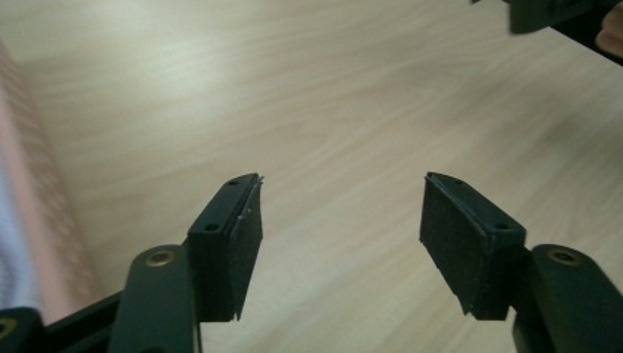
Point (265, 16) has a depth from the camera of 35.0 cm.
Point (58, 18) is at a depth of 29.0 cm.
A string stretched from point (265, 16) to point (545, 156) would measure 31.3 cm.
Between point (58, 18) and point (432, 274), the distance is 38.1 cm.
Going straight from point (472, 81) to point (122, 177) covers 34.1 cm.
Along the camera's viewing axis, point (545, 156) is 28.6 cm out.
From the lens, point (472, 81) is about 34.2 cm away.
The estimated depth of point (122, 177) from the camera is 20.4 cm.
